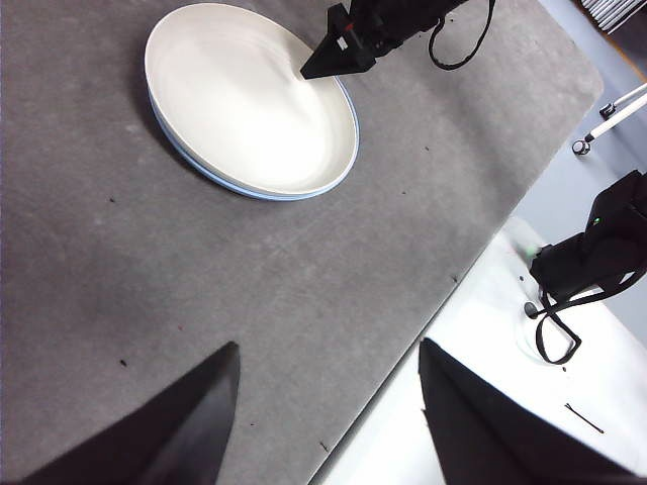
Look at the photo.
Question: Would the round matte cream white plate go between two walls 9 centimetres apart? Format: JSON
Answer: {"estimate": false}

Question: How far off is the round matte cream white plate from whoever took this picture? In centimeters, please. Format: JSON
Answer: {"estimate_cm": 44.0}

